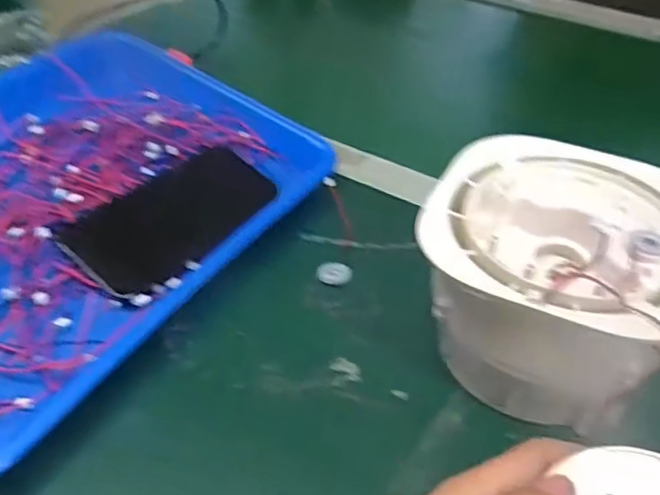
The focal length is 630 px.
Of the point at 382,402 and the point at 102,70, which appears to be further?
the point at 102,70

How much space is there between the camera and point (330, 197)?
1.510 ft

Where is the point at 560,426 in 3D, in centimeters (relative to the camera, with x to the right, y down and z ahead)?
(12.0, 9.3, 32.6)

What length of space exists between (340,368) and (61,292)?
0.580ft

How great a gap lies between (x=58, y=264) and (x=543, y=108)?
3.706 feet

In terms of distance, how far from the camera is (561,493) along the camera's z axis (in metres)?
0.229

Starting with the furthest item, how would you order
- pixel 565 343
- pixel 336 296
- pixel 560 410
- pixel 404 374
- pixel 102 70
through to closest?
1. pixel 102 70
2. pixel 336 296
3. pixel 404 374
4. pixel 560 410
5. pixel 565 343

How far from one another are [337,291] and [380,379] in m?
0.075

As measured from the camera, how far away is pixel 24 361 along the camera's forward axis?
1.149 ft

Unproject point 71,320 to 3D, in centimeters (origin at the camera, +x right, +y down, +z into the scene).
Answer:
(-15.3, 4.3, 38.0)

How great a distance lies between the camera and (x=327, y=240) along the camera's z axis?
1.468 feet

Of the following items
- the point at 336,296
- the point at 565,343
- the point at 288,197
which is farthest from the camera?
the point at 288,197

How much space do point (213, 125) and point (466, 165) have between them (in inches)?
9.35

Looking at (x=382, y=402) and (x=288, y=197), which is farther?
(x=288, y=197)

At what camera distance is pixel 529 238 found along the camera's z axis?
13.36 inches

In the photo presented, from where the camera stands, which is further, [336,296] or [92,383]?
[336,296]

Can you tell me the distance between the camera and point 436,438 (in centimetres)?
33.1

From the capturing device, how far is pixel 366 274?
423 millimetres

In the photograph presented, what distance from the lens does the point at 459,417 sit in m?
0.338

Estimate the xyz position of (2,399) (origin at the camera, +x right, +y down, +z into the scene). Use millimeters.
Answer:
(-175, 81, 343)

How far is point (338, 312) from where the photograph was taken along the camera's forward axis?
1.308 feet

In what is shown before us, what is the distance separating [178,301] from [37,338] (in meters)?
0.082

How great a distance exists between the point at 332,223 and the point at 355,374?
12.9 centimetres
